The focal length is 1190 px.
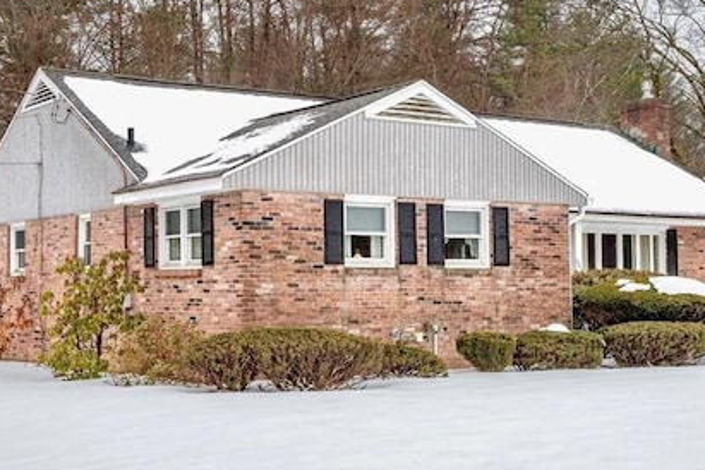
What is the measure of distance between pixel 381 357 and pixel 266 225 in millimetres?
3191

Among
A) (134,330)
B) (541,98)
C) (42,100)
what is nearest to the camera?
(134,330)

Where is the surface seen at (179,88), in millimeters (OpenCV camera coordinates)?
(-3722, -3151, 25575)

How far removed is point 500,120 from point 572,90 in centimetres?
1424

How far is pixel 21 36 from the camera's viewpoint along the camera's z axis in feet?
118

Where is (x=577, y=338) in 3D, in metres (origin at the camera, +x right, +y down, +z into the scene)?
(3.79, 1.75, 20.19)

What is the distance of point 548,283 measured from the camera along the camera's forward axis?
2262 centimetres

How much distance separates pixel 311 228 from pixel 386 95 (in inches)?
112

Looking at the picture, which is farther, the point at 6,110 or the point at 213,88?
the point at 6,110

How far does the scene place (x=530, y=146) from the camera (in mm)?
29463

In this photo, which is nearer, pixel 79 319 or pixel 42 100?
pixel 79 319

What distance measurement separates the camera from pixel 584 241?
27435mm

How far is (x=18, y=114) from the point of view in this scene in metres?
26.9

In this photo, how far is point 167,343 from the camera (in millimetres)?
18773

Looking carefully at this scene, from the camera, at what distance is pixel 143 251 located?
21.2m

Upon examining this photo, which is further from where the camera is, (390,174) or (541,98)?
(541,98)

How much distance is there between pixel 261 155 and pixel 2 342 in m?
10.1

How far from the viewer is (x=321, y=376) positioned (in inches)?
649

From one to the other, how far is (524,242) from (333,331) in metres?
6.56

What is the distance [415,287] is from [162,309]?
4392mm

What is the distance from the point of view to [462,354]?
66.2ft

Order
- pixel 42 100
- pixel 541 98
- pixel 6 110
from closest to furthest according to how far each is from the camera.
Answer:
pixel 42 100 < pixel 6 110 < pixel 541 98

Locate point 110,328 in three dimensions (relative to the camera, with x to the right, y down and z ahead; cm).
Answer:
(-450, 174, 2216)
